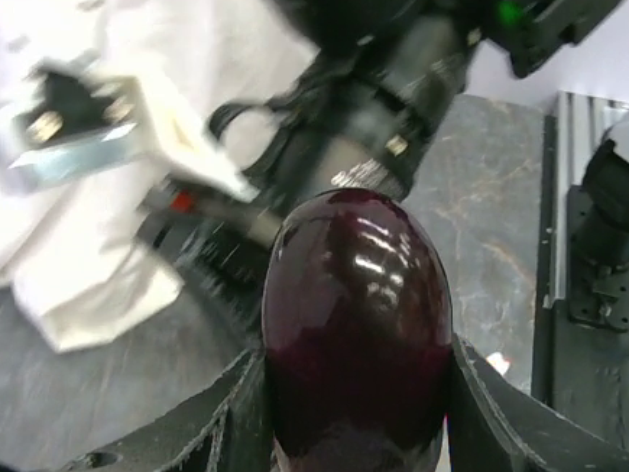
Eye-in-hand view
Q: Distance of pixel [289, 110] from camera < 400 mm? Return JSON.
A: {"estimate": true}
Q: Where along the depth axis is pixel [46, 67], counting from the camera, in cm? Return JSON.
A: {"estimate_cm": 15.1}
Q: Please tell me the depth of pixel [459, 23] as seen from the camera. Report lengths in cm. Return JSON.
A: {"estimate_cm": 21.5}
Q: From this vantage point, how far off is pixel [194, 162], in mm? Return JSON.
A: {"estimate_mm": 179}
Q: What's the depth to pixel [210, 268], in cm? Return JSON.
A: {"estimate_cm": 18.6}
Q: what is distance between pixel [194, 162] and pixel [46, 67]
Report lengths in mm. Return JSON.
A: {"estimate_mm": 46}
